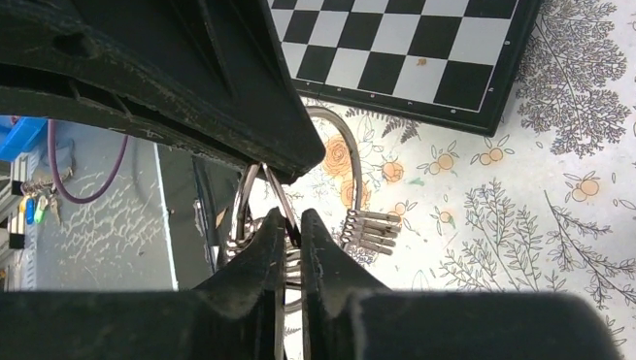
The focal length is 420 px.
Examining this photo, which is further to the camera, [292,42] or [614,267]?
[292,42]

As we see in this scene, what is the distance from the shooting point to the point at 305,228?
0.393ft

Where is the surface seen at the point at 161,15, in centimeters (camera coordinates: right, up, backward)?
(-4.5, 4.8, -11.8)

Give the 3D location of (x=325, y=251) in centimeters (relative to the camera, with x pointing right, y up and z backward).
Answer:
(0.2, -1.7, -10.1)

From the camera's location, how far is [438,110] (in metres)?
0.320

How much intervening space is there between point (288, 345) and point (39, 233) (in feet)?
2.492

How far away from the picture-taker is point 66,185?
0.670 meters

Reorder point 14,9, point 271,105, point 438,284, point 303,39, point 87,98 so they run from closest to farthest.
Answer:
point 14,9, point 87,98, point 271,105, point 438,284, point 303,39

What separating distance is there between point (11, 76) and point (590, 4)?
344 millimetres

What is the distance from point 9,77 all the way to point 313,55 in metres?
0.322

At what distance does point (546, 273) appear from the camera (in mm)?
280

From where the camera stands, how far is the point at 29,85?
0.104m

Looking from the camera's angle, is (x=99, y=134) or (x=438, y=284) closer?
(x=438, y=284)

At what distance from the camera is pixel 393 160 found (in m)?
0.355

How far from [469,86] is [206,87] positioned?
0.242m

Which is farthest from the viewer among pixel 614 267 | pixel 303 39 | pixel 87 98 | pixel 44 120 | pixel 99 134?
pixel 44 120

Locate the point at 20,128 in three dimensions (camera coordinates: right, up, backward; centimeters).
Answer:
(-52.7, 9.1, -71.0)

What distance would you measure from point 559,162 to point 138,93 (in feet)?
0.905

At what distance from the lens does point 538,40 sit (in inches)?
12.19

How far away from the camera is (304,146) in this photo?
139 millimetres

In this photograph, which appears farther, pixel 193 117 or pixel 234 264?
pixel 193 117

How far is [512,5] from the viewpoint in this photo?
0.999ft

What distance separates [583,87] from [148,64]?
0.290 metres
